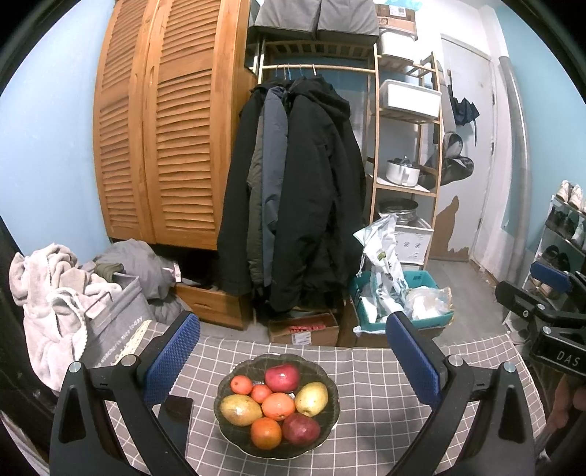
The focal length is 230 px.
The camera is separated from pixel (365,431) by 30.1 cm.
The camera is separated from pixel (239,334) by 98.6 cm.
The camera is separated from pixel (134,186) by 74.0 cm.
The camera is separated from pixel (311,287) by 81.2 cm.
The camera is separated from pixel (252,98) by 60.6 cm.
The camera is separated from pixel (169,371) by 7.4 cm.
